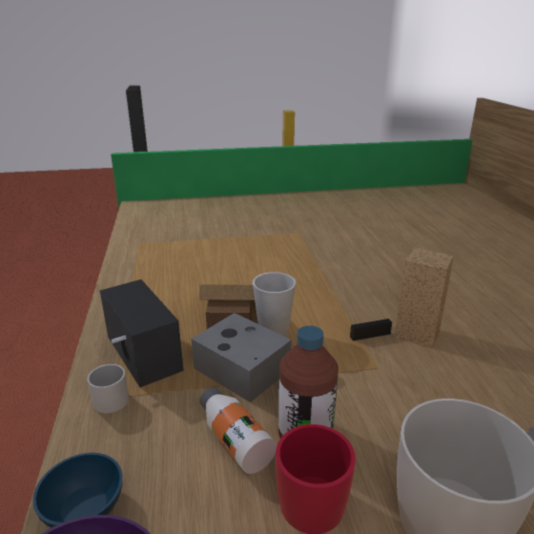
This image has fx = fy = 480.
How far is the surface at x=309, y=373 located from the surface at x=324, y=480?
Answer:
4.9 inches
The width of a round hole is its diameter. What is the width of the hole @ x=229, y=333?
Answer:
1.0 inches
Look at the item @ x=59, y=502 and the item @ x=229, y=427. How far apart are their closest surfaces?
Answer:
4.5 inches
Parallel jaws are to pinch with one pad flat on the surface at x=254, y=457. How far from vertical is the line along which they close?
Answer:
90 degrees
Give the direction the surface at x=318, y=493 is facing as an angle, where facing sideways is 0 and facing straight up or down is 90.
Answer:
1 degree
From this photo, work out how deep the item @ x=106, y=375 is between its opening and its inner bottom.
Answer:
1.6 inches
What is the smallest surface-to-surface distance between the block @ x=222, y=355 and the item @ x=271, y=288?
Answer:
1.1 inches
